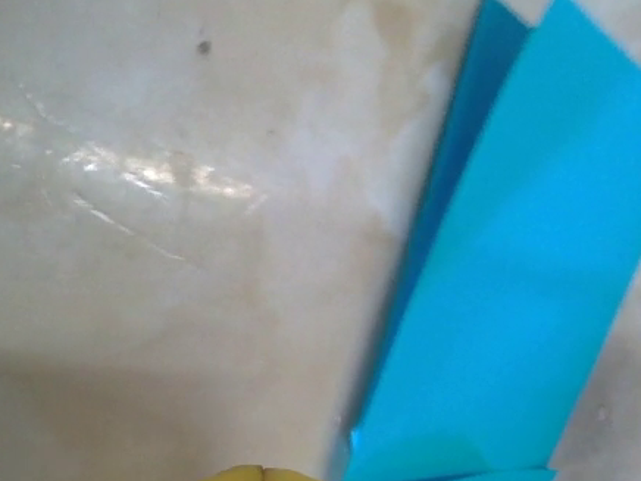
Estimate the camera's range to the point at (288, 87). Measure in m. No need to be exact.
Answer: The depth is 0.09 metres.
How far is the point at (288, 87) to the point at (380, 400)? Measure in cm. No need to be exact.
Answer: About 7 centimetres, straight-line.
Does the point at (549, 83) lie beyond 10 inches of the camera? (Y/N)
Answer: N
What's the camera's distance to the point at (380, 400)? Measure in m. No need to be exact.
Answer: It's roughly 0.12 metres from the lens.
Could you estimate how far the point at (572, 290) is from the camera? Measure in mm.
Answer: I'd estimate 156 millimetres.
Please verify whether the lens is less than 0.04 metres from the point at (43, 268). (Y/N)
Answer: N
